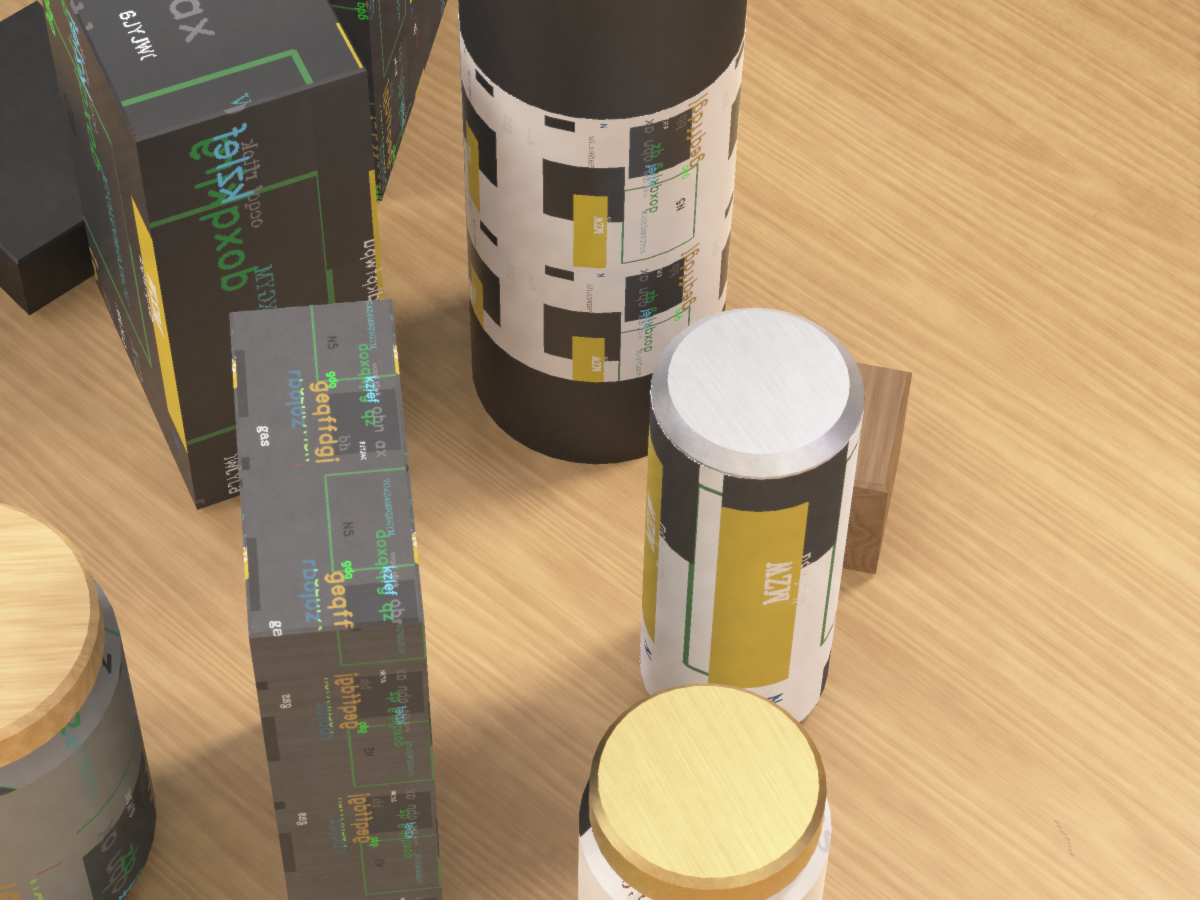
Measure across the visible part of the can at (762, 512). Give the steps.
True span: about 5.2 cm
Opposite edges: (646, 496), (847, 524)
Span in pixels = sqrt((847 - 646)^2 + (524 - 496)^2) = 203 px
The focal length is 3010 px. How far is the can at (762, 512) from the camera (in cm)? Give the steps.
Depth = focal length * true span / span in pixels = 3010 * 5.2 / 203 = 77.1 cm
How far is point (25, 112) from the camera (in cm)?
94.0
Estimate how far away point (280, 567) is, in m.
0.656
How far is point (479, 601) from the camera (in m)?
0.865
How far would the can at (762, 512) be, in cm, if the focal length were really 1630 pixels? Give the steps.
Depth = focal length * true span / span in pixels = 1630 * 5.2 / 203 = 41.8 cm
